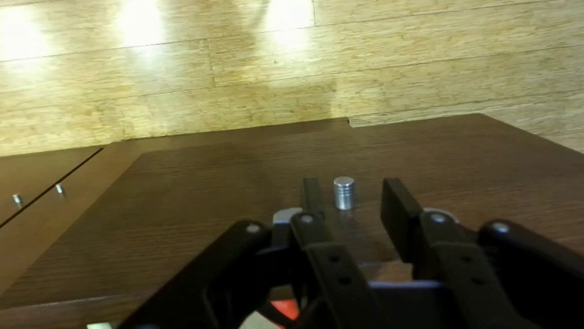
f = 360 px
Q1. Give me the depth of the point at (x=427, y=308).
A1. 8.9 cm

Q2. Tell me the distance from the viewpoint to the point at (x=190, y=113).
A2. 112.7 cm

Q3. Work out whether the point at (x=74, y=119) or the point at (x=67, y=217) is the more distant one.
A3. The point at (x=74, y=119)

Q4. What's the camera's distance to the point at (x=321, y=80)?
A4. 113.2 cm

Q5. what is distance between the point at (x=427, y=308) and the point at (x=74, y=119)
A5. 124.0 cm

Q6. Distance of the point at (x=468, y=12) from the lens?
A6. 110.5 cm

